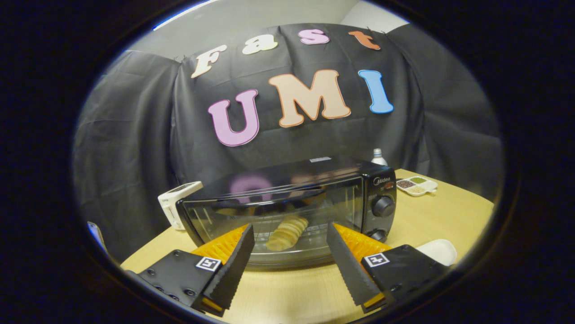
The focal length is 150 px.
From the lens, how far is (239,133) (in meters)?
0.673

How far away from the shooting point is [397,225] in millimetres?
283

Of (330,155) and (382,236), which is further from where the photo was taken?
(330,155)

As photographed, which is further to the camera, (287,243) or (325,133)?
(325,133)

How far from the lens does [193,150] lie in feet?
2.352

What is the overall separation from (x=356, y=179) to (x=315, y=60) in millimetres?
775

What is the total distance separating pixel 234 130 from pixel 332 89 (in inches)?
20.98

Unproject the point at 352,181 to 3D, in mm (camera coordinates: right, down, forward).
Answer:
(78, 20, 175)

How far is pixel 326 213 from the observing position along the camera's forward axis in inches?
7.21

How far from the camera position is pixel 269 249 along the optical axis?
198mm

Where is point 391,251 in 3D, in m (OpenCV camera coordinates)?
(0.065, 0.062, 0.062)

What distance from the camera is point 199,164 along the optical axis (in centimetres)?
73.1

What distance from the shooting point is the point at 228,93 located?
0.642 m

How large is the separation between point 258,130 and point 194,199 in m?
0.551

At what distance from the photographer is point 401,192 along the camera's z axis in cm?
44.5

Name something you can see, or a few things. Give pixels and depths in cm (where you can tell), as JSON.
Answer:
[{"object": "wooden table", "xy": [292, 292]}, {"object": "black toaster oven", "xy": [314, 180], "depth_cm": 18.9}, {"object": "empty white plate", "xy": [438, 250]}, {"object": "small bottle", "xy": [378, 156], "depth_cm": 41.4}]

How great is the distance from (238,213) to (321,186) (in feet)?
0.354
